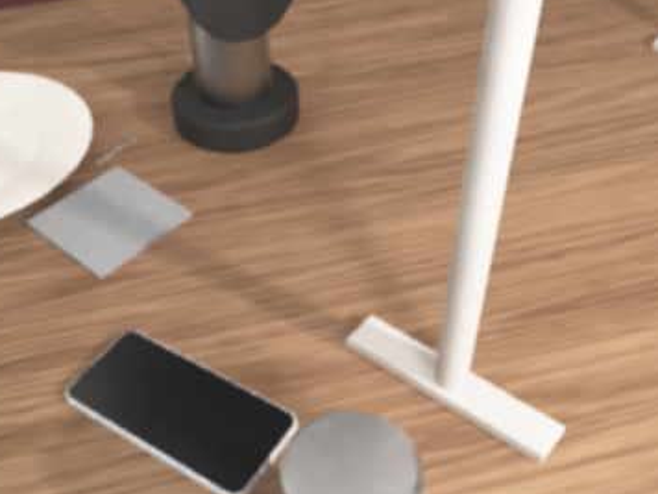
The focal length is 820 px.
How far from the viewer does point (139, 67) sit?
0.911 meters

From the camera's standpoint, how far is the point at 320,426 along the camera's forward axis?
434 millimetres

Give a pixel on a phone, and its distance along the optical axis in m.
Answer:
[183, 413], 0.561 m

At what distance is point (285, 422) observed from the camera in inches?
21.90

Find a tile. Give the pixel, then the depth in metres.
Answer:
(108,221), 0.714 metres

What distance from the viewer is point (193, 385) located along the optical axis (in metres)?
0.578
